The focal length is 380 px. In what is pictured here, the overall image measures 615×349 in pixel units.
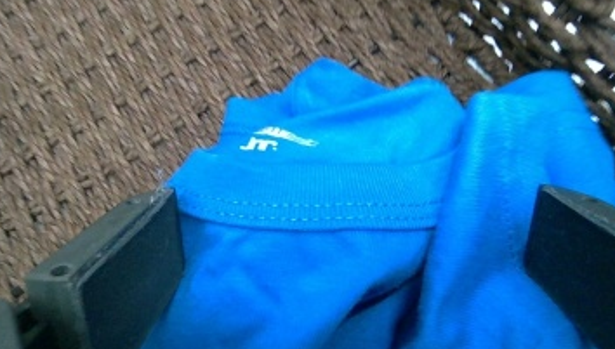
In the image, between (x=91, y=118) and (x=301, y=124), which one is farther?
(x=91, y=118)

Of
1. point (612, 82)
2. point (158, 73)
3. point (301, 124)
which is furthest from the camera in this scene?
point (158, 73)

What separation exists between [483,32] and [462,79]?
0.068 ft

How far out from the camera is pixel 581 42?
0.12 metres

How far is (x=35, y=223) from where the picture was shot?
0.508 ft

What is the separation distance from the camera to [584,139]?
3.64 inches

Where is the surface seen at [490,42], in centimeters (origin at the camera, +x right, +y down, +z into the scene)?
(8.0, -5.8, 16.4)

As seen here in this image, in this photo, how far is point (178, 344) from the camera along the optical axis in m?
0.08

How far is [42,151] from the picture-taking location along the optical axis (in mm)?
163

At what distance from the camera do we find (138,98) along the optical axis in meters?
0.17

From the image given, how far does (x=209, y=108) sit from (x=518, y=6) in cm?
12.7

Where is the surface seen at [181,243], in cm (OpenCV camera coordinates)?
(-2.8, 1.6, 8.5)

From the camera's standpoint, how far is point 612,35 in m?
0.11

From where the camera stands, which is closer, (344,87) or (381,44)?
(344,87)

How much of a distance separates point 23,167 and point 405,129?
16.1cm

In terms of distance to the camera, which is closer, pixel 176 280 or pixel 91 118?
pixel 176 280

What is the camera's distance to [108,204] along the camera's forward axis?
6.16 inches

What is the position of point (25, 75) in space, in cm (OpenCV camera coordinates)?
(-13.0, -4.6, 17.5)

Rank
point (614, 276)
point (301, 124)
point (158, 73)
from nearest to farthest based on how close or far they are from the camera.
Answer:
1. point (614, 276)
2. point (301, 124)
3. point (158, 73)

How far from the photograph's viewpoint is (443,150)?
90 millimetres

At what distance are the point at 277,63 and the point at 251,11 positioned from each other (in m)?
0.03

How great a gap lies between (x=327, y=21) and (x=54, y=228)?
147 millimetres

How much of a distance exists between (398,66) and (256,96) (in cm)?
6.4
